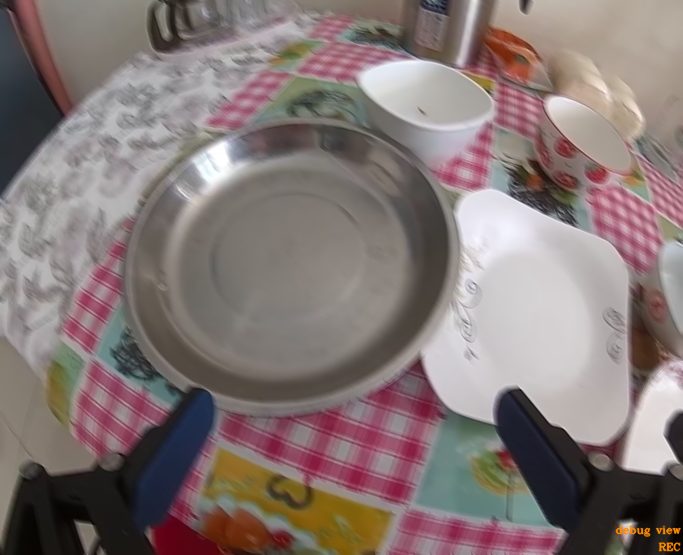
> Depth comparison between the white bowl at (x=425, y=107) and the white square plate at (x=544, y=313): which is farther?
The more distant is the white bowl.
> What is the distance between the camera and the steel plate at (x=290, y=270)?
Approximately 23.5 cm.
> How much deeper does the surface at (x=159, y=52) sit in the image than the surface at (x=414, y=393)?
20.8 cm.
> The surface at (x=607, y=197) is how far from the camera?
Somewhere near 28.0 cm.
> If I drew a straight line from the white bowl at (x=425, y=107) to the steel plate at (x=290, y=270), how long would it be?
Approximately 22.5 cm.
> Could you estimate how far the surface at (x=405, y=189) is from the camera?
Roughly 24.9 cm.
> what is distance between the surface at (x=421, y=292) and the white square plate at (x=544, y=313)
Close to 10.0 cm.
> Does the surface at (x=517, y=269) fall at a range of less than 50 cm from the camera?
yes
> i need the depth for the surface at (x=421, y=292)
I'd estimate 21.3 cm.
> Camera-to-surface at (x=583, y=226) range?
I'd say 25.8 cm.
